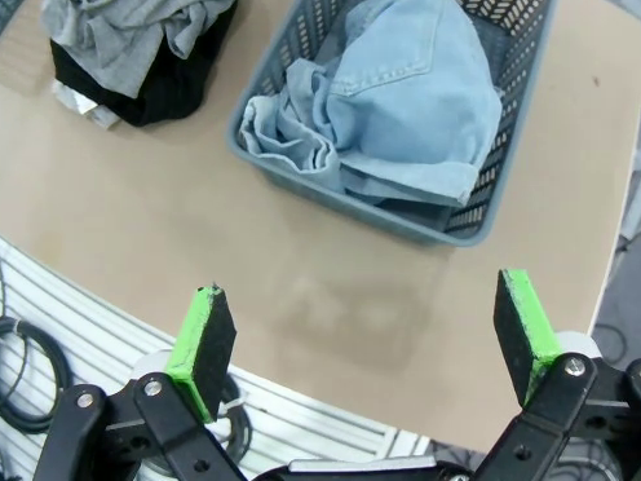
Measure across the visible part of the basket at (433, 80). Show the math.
Real size: about 22.1 cm
Edges: (284, 20), (524, 118)
Size in the image = sqrt((524 - 284)^2 + (118 - 20)^2) = 259 px
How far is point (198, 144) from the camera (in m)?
0.480
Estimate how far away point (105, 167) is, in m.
0.465
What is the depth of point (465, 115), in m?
0.352
